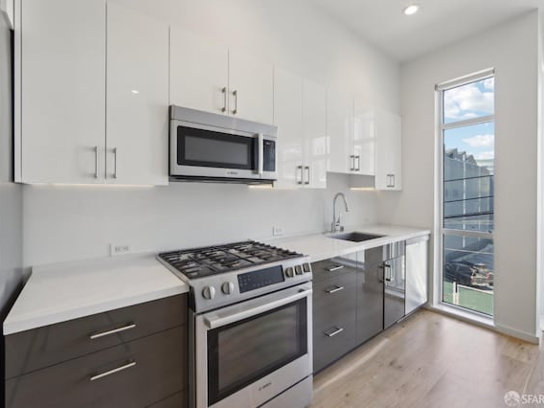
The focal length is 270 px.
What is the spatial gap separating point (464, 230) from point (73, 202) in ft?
12.4

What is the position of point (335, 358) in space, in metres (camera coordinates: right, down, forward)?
(0.47, 1.16, 2.08)

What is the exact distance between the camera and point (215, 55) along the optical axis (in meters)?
1.81

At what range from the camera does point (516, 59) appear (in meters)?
2.77

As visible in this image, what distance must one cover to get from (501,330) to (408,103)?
8.89 feet

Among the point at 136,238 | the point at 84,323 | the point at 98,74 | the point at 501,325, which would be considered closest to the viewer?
the point at 84,323

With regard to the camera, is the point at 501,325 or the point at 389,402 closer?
the point at 389,402

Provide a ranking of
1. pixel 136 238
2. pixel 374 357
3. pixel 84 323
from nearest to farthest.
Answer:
pixel 84 323 < pixel 136 238 < pixel 374 357

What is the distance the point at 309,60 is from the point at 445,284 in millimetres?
3007

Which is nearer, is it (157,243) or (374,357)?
(157,243)

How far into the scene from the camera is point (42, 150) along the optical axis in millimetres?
1262

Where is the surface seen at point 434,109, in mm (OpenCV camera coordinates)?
(1920, -1120, 3335)

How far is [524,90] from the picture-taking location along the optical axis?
272cm

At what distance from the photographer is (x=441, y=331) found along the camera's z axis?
2.80m

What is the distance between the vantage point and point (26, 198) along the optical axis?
1.44 meters

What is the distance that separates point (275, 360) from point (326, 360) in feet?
1.88

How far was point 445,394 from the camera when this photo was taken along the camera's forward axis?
194 centimetres

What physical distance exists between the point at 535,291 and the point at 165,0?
3.93 metres

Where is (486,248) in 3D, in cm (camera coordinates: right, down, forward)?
(236, 49, 312)

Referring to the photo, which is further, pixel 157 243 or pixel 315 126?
pixel 315 126

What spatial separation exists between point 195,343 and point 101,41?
160cm

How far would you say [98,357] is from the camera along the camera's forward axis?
3.57ft

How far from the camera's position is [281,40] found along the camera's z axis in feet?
8.08
